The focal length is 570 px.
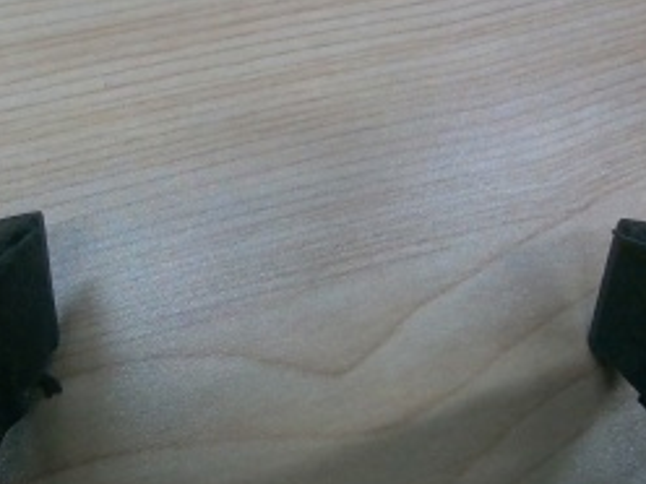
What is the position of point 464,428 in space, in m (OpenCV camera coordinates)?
(0.024, 0.032, 0.101)

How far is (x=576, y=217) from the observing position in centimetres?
11.8

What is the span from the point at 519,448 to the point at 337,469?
0.031m

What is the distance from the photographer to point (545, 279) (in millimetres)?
113

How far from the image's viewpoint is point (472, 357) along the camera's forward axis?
10.6 centimetres

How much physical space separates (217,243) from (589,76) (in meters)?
0.092

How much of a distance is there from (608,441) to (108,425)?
8.6cm

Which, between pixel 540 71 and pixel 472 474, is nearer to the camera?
pixel 472 474

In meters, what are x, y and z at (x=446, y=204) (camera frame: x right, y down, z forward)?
(0.025, -0.008, 0.117)

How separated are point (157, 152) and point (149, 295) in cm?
3.1

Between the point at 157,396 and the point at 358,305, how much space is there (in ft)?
0.130

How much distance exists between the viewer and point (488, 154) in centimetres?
12.2

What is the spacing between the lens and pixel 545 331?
109mm

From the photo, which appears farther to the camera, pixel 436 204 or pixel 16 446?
pixel 436 204

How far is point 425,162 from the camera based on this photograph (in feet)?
0.393

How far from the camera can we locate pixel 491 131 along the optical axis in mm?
124

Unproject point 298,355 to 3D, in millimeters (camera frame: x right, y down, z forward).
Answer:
(-5, 20, 103)

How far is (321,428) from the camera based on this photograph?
0.099 m

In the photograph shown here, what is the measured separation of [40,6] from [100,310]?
0.078 metres

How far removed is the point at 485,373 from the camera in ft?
0.344

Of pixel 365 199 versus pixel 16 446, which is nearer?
pixel 16 446
